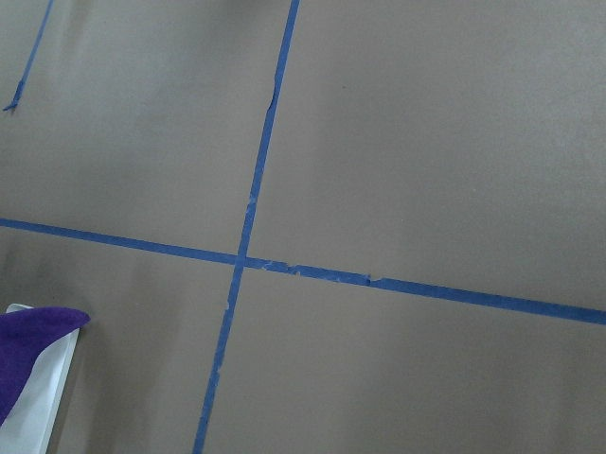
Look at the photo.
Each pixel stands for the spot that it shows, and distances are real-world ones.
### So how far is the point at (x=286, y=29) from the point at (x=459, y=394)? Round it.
about 40 cm

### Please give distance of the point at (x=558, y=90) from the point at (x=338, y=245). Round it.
about 23 cm

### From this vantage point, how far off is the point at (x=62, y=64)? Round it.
about 59 cm

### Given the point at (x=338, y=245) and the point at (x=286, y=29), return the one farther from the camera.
the point at (x=286, y=29)

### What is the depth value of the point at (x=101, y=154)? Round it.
about 53 cm

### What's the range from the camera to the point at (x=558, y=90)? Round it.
about 36 cm

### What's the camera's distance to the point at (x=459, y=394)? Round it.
about 33 cm

